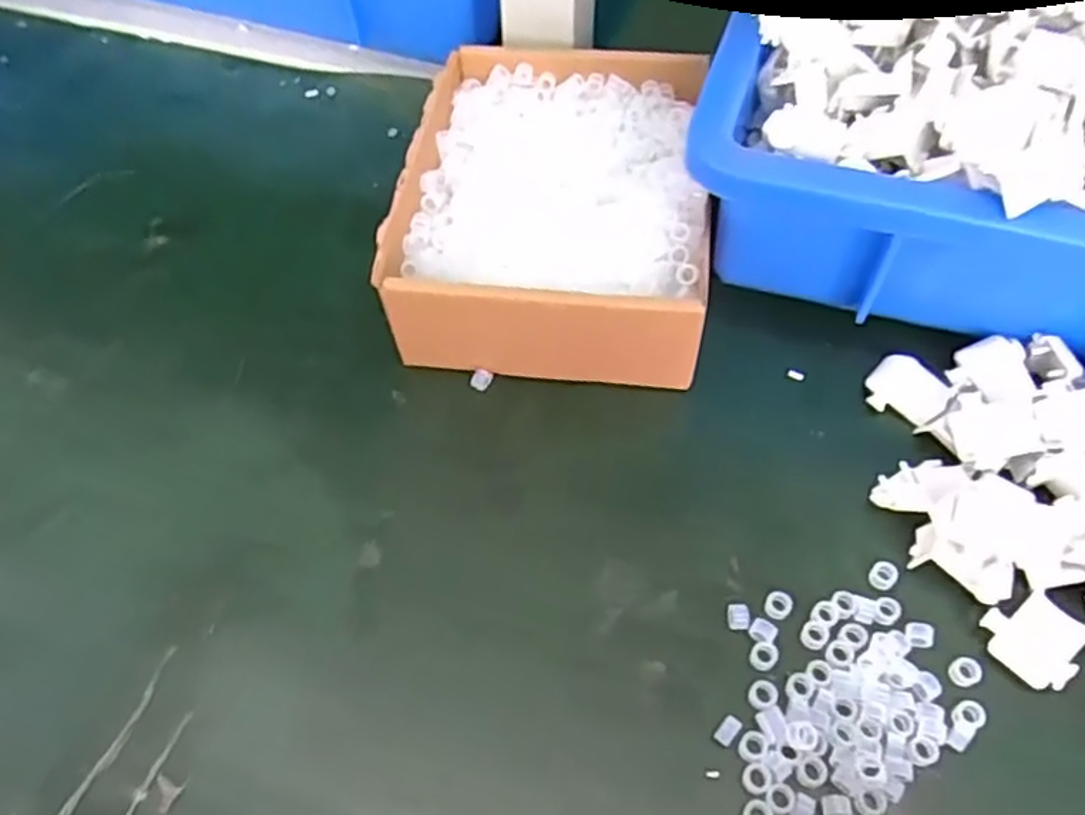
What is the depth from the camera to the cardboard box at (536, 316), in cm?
37.7
